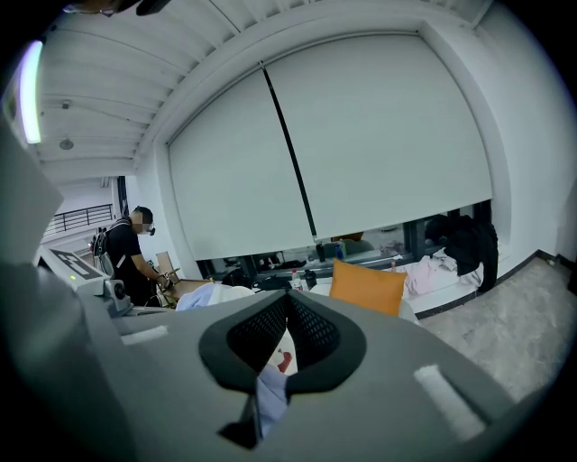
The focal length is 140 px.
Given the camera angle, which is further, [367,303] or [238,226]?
[238,226]

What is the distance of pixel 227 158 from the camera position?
1143mm

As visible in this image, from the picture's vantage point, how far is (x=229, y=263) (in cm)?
236.8

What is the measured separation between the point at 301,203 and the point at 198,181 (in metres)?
1.201

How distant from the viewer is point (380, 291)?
52.9cm

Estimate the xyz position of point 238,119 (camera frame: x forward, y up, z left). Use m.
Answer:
(1.023, 1.006, 0.457)

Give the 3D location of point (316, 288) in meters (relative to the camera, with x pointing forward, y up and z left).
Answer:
(0.808, -0.375, -0.181)

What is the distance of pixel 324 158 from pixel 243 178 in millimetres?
686

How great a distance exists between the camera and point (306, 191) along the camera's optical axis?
976 millimetres

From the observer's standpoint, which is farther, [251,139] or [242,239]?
[242,239]

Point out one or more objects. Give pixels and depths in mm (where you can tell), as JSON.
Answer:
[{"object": "person", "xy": [134, 257]}, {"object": "cloth", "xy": [270, 392]}, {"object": "orange cushion", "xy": [366, 286], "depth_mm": 570}]

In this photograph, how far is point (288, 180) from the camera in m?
1.001

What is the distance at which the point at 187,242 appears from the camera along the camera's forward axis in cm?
164.4

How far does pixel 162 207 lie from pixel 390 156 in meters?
2.449

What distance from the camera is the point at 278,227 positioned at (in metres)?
1.114

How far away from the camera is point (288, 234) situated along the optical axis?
3.595 feet

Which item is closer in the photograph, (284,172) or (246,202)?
(284,172)

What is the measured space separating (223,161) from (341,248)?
4.787ft
